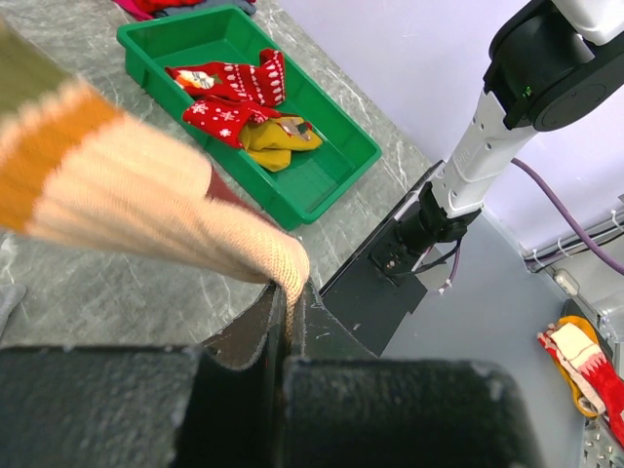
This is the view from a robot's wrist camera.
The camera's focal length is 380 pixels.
- How much lateral travel brings the tool tip in line with the fabric at pixel (65, 175)?
A) left 8.7 cm
B) right 8.7 cm
- A
- Teleop check — nudging the hand 5 cm forward, would it still be short of the fabric at pixel (65, 175)?
A) Yes
B) No
- B
